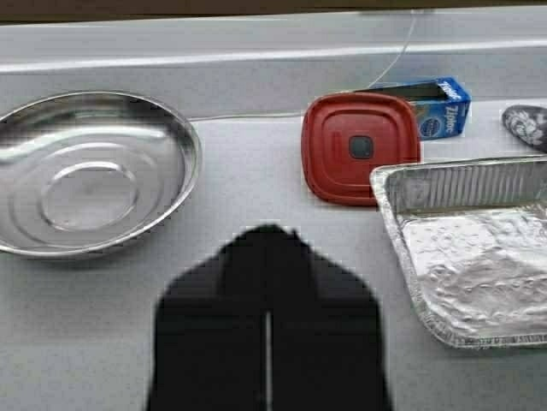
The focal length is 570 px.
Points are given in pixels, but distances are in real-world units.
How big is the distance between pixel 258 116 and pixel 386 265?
285mm

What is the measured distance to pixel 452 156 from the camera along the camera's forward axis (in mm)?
713

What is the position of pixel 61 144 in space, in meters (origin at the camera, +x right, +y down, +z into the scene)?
(-0.247, -0.091, 0.667)

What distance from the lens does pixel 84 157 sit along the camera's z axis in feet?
2.193

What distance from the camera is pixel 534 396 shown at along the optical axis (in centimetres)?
48.9

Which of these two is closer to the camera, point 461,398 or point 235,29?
point 461,398

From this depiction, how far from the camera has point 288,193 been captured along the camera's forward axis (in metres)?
0.655

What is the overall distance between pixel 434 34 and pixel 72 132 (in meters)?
0.463

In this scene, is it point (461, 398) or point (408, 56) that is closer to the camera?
point (461, 398)

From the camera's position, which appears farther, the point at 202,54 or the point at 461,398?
the point at 202,54

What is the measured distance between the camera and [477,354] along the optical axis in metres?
0.516

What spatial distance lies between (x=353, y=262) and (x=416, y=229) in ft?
0.294

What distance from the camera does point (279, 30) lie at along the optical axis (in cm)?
68.5

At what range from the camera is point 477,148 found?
2.380 ft

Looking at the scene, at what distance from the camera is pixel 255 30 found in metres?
0.681

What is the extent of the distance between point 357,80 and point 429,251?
0.260 metres

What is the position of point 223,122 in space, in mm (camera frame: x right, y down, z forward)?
(-65, -130, 745)

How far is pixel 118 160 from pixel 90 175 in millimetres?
38

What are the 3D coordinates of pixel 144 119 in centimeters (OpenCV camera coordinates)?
(-15.4, -12.3, 68.2)

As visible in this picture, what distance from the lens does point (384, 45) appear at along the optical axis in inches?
28.25

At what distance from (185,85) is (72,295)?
0.303 metres
